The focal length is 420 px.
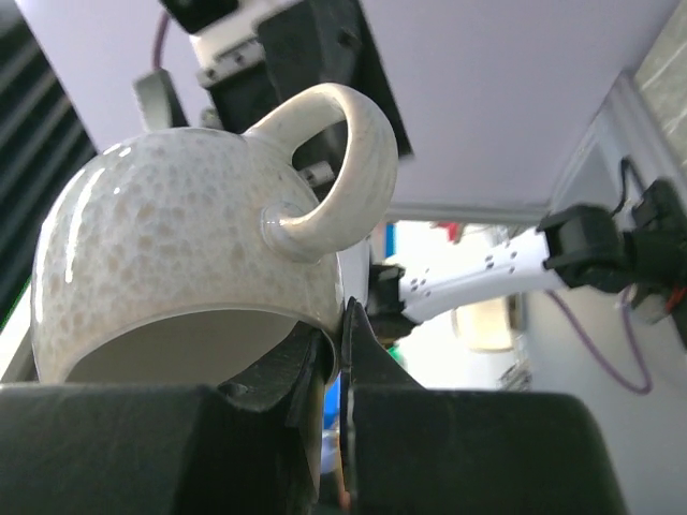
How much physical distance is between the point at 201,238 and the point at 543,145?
73.5cm

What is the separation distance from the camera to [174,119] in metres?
0.229

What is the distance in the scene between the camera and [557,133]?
2.272 ft

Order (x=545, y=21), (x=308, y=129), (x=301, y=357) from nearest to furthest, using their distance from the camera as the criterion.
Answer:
(x=301, y=357), (x=308, y=129), (x=545, y=21)

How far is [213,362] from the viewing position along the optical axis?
155 mm

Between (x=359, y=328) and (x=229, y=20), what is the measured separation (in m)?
0.228

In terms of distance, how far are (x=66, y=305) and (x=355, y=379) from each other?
0.238ft

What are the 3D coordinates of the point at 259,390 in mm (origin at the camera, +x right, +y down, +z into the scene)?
(-16, 23, 72)

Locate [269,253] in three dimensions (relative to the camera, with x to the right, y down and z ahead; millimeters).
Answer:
(-20, 0, 106)

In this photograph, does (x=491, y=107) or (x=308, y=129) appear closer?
(x=308, y=129)

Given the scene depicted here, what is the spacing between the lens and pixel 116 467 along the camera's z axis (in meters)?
0.030

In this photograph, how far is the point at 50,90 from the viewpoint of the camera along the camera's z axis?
7.460 ft

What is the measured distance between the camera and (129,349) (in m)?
0.134

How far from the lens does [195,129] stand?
11.8cm

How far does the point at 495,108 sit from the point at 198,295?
2.186 feet

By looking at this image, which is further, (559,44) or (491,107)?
(491,107)

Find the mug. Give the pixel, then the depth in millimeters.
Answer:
(183, 247), 98 millimeters

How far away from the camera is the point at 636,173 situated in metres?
0.551
